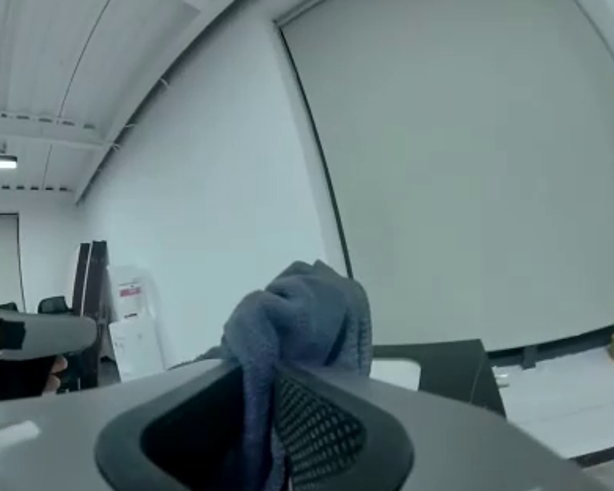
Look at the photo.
[request] The cloth at column 299, row 319 vs point column 164, row 278: is the first one farther from the camera? (Y/N)
[reply] N.
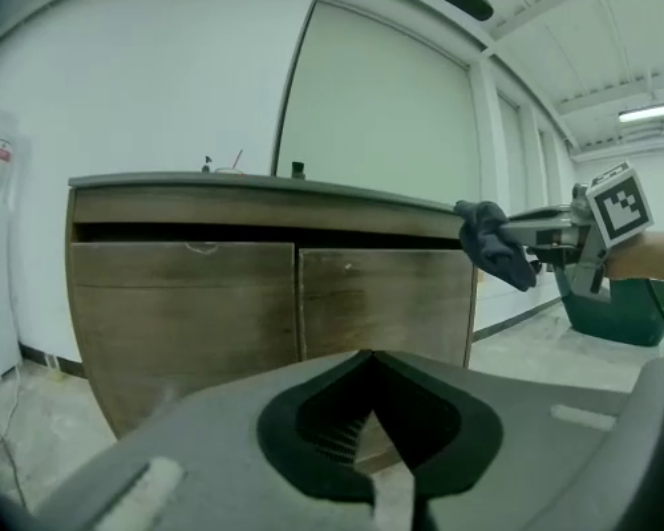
[request] Point column 252, row 311 vs point column 214, row 162: is the first one farther from the camera? (Y/N)
[reply] N.
